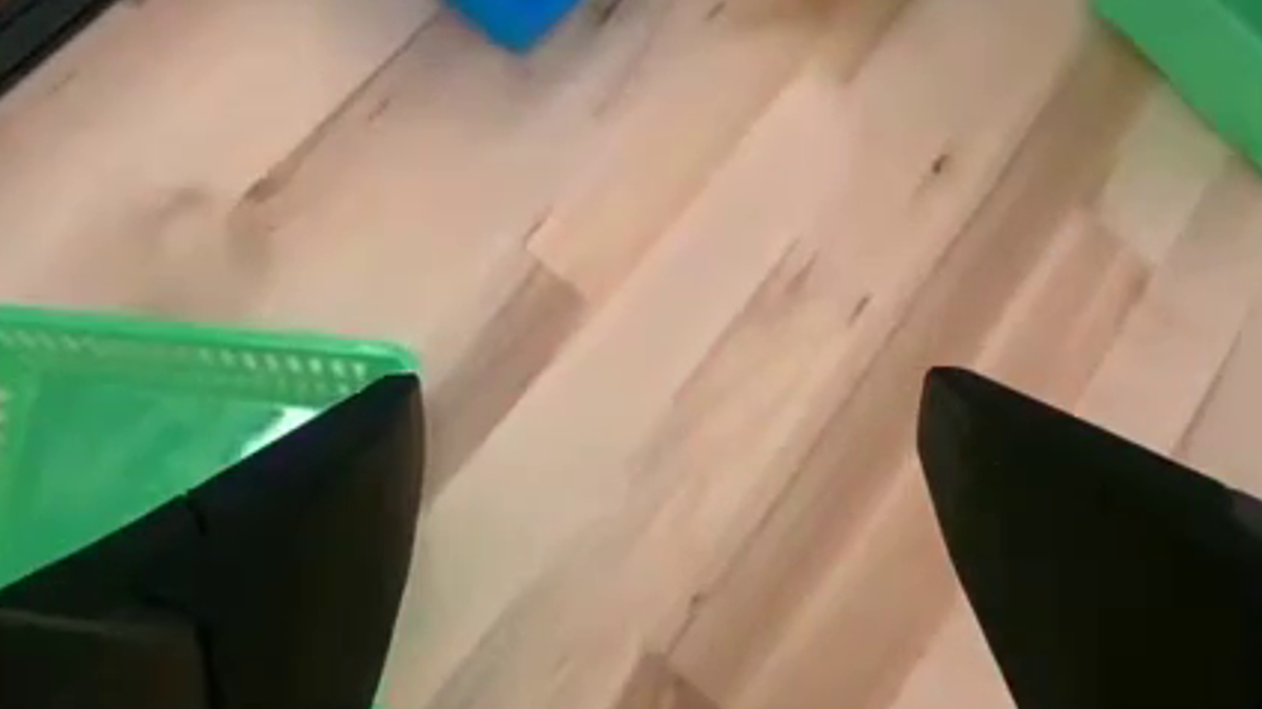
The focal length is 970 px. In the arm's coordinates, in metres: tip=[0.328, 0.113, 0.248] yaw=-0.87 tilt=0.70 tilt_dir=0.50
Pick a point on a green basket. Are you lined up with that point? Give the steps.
Green basket: at (69, 445)
Going straight down, the gripper lands at: (499, 534)
Offset right in the picture ≈ -0.151 m
Offset up in the picture ≈ 0.028 m
Picture right, in the arm's axes = (cos(yaw), sin(yaw)) = (cos(-0.87), sin(-0.87)) = (0.645, -0.764)
Picture up, in the arm's axes = (-sin(yaw), cos(yaw)) = (0.764, 0.645)
Move = offset right × picture right + offset up × picture up = -0.151 × (0.645, -0.764) + 0.028 × (0.764, 0.645) = (-0.076, 0.133) m
Goal = tip + move = (0.328, 0.113) + (-0.076, 0.133) = (0.252, 0.246) m
Distance to move = √((-0.076)² + 0.133²) = 0.153 m
Lined up (within 0.02 m)? 0.153 ≥ 0.02, so no
